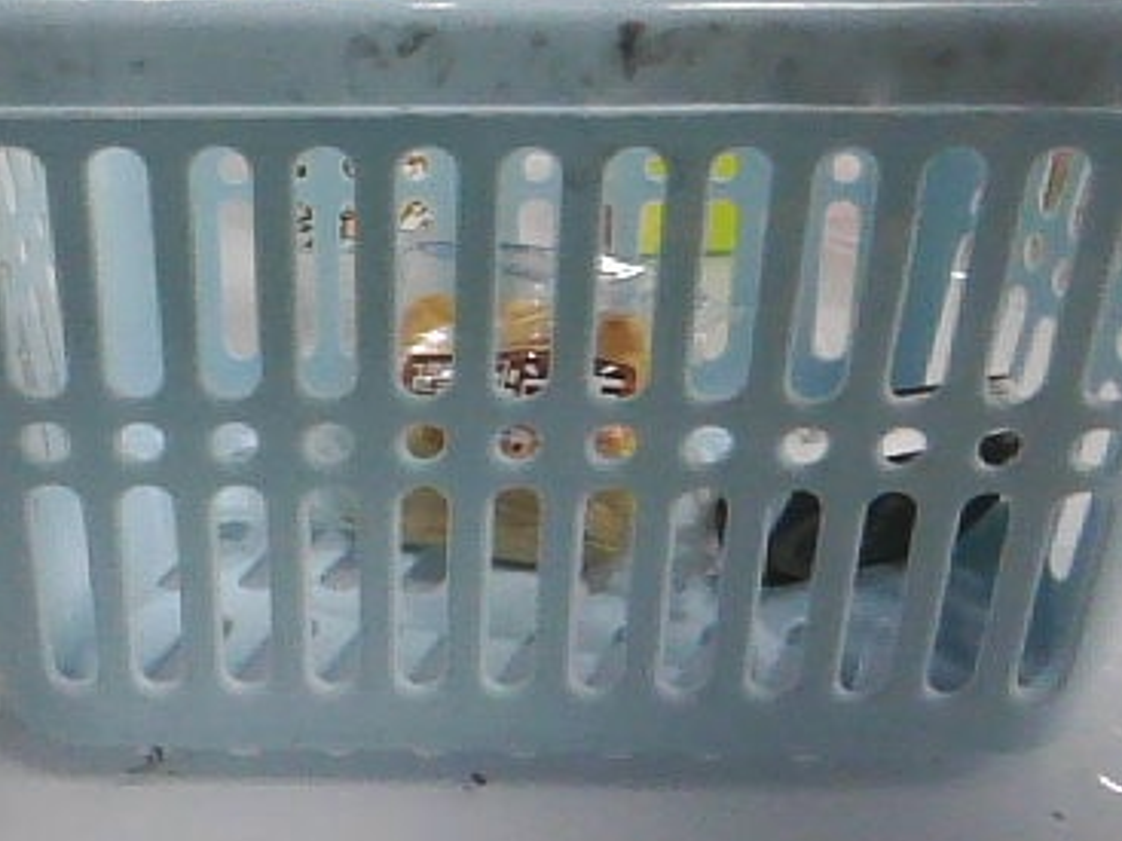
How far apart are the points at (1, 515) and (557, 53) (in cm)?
15.4
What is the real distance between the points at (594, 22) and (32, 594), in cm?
17.2
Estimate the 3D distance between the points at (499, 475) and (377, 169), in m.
0.070
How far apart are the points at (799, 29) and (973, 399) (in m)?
0.094
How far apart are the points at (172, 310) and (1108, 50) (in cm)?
17.0
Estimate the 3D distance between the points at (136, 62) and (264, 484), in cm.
9.7
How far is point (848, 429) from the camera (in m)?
0.299
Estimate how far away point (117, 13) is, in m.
0.246
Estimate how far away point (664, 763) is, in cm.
35.2
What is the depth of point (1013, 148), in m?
0.271
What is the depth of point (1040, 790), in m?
0.342
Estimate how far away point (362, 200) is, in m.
0.279
